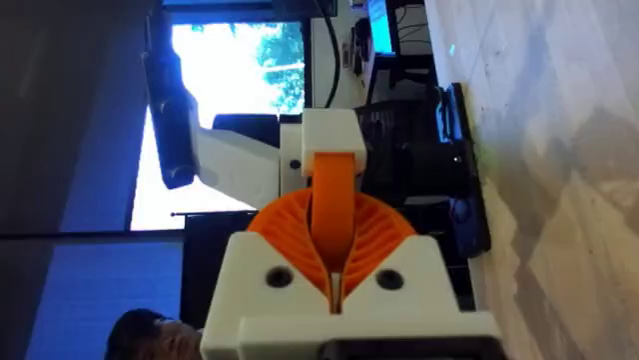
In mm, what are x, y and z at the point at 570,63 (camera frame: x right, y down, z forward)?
(165, -75, 244)

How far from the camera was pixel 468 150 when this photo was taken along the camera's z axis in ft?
1.33

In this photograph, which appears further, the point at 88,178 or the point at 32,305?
the point at 88,178

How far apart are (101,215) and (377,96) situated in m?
1.92

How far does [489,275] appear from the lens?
0.38 meters

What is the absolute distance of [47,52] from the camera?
290.6cm

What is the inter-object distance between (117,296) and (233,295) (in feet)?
8.11

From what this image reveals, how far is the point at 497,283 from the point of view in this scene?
14.19 inches

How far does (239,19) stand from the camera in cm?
330.6

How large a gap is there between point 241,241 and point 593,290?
228 mm

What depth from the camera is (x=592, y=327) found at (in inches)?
9.08

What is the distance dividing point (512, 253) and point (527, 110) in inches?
5.02

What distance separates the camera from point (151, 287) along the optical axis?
7.131 feet

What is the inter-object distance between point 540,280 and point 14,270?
2899 millimetres

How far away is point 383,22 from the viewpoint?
102.1 cm

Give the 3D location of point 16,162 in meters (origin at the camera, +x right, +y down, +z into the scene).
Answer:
(-2.142, -0.086, 2.540)

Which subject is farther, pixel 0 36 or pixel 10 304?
pixel 0 36

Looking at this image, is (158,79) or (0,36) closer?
(158,79)

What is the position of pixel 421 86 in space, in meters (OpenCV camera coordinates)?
(0.551, -0.497, 2.053)

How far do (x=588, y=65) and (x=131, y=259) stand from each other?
8.178 ft

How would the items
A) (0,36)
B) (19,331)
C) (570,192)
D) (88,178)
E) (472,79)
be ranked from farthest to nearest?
(0,36) → (88,178) → (19,331) → (472,79) → (570,192)

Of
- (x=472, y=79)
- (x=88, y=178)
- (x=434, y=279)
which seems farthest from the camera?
(x=88, y=178)

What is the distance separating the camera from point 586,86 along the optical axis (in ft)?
0.75
